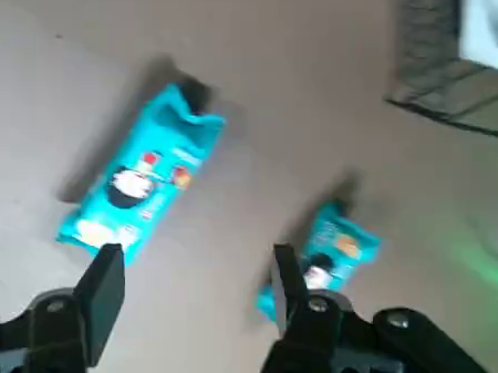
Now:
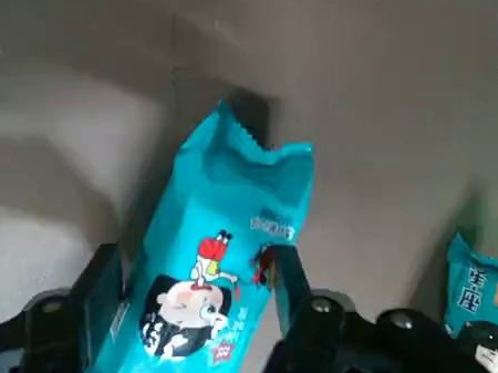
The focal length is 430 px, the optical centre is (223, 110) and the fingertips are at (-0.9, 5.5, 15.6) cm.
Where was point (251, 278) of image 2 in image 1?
[168, 180]
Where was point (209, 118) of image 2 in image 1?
[161, 91]
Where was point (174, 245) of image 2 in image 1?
[130, 151]
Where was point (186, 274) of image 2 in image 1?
[133, 167]
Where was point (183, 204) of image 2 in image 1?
[140, 132]
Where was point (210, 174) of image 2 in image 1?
[158, 120]
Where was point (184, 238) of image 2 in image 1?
[136, 149]
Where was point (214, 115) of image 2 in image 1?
[168, 89]
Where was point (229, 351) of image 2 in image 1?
[150, 215]
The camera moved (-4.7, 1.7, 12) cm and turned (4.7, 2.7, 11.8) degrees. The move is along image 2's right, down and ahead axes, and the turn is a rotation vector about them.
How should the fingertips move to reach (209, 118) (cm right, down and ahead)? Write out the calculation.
Match in image 1: (161, 91)
Lens distortion: small
With the camera's turn undone = (161, 91) rotated by (-4.7, -2.7, -11.8) degrees = (141, 141)
Disparity in x = 141 − 209 = -68 px
Pixels from centre = 141 − 223 = -82 px
Depth = (focal length × move right − pixels from centre × move ahead) ÷ disparity = (430 × (-4.7) − (-82) × 12) ÷ (-68) = (-2021 − (-984)) ÷ (-68) = -1037 ÷ (-68) = 15.2 cm
Right of the camera = (x − centre x) × depth ÷ focal length = (209 − 223) × 15.2 ÷ 430 = -0.5 cm
Down from the camera = (y − centre y) × depth ÷ focal length = (118 − 110) × 15.2 ÷ 430 = 0.3 cm
Offset = (right, down, depth) − fingertips = (-0.5, 0.3, 15.2) − (-0.9, 5.5, 15.6) = (0.4, -5.2, -0.4) cm
Between the fingers? no
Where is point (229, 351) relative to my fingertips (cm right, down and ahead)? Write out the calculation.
Match in image 1: (150, 215)
Lens distortion: small
With the camera's turn undone = (150, 215) rotated by (-4.7, -2.7, -11.8) degrees = (155, 269)
Disparity in y = 269 − 351 = -82 px
Pixels from centre = 269 − 110 = 159 px
Depth = (focal length × move down − pixels from centre × move ahead) ÷ disparity = (430 × 1.7 − 159 × 12) ÷ (-82) = (731 − 1908) ÷ (-82) = -1177 ÷ (-82) = 14.4 cm
Right of the camera = (x − centre x) × depth ÷ focal length = (229 − 223) × 14.4 ÷ 430 = 0.2 cm
Down from the camera = (y − centre y) × depth ÷ focal length = (351 − 110) × 14.4 ÷ 430 = 8.1 cm
Offset = (right, down, depth) − fingertips = (0.2, 8.1, 14.4) − (-0.9, 5.5, 15.6) = (1.1, 2.6, -1.2) cm
Between the fingers? no
